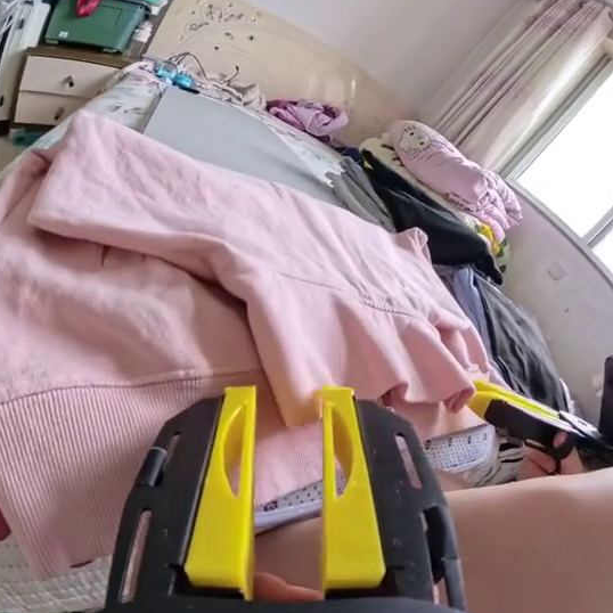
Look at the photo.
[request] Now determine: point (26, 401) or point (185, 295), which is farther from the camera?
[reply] Point (185, 295)
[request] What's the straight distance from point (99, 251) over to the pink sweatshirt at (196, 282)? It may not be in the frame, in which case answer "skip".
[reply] 8.1 cm
